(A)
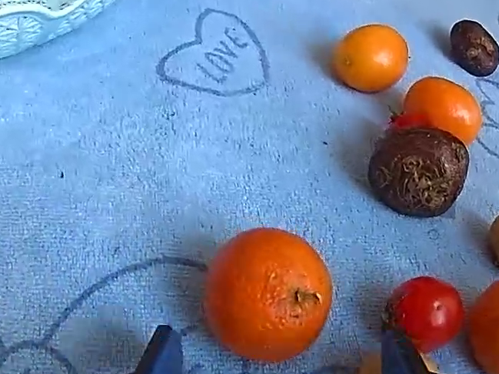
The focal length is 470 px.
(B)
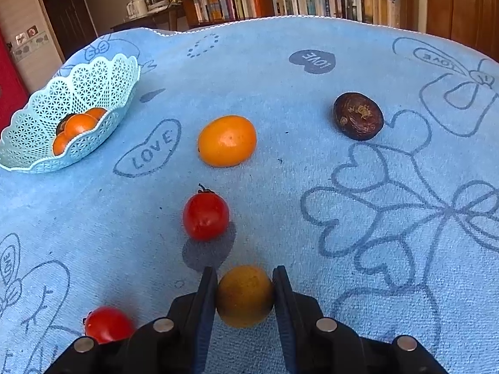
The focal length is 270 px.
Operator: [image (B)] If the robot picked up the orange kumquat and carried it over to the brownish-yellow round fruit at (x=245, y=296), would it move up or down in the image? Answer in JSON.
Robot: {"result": "down"}
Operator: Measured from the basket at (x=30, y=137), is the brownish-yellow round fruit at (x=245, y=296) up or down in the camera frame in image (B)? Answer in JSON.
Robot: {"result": "down"}
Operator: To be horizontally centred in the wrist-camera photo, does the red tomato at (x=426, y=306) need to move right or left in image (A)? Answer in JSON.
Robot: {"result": "left"}
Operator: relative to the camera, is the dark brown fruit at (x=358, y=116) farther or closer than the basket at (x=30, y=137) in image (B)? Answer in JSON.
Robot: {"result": "closer"}
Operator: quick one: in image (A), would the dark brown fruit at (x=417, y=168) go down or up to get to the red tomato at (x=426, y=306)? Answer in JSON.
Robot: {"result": "down"}
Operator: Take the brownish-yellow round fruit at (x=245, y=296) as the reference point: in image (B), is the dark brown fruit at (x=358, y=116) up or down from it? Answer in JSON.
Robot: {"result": "up"}
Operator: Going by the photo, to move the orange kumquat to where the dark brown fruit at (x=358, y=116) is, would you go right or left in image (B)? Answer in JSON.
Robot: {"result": "right"}
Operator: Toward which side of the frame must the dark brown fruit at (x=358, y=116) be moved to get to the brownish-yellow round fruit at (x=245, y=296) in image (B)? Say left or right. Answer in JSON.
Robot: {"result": "left"}
